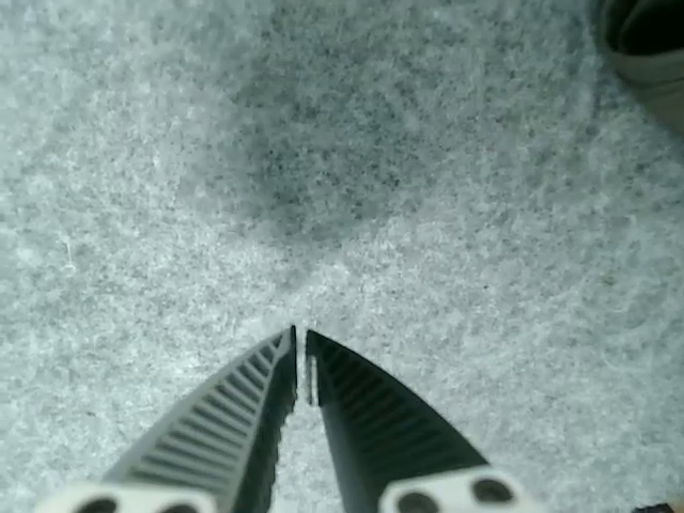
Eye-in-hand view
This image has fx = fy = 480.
From the camera's viewpoint, the farther of point x=336, y=295 and point x=395, y=21 is point x=336, y=295.
Seen from the camera, point x=83, y=353 lies at a depth of 16.9 centimetres.
In the comparison between point x=188, y=373 and point x=511, y=432, the closer to the camera is point x=188, y=373.
Of point x=152, y=346 and point x=363, y=456, the more distant from the viewpoint is point x=152, y=346.
